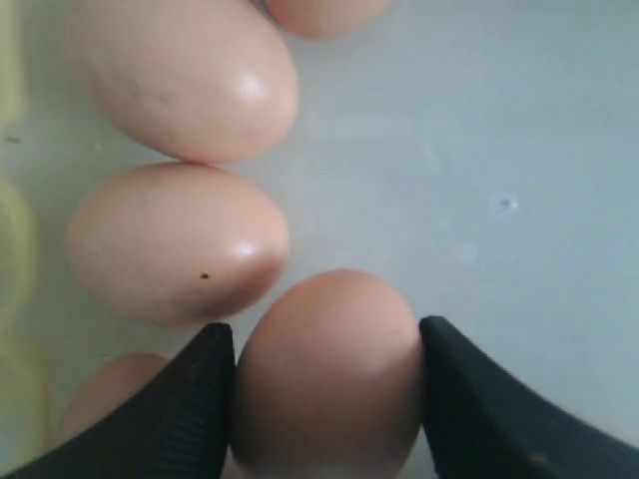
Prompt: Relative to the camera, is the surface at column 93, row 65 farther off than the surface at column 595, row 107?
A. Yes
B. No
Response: B

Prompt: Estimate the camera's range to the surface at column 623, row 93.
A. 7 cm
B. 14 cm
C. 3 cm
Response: B

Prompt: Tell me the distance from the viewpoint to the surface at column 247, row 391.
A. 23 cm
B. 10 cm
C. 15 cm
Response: B

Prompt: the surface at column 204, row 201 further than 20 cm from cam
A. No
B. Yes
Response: A

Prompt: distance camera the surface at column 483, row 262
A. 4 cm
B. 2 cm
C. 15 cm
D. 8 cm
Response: C

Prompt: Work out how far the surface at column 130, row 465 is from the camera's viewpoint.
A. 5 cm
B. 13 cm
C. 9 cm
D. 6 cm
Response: D

